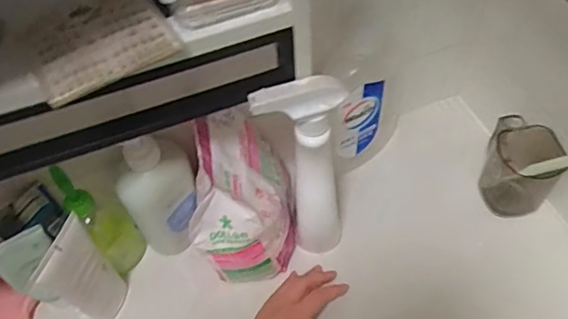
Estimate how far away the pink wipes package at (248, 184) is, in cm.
58.2
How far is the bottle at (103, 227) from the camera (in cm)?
59.7
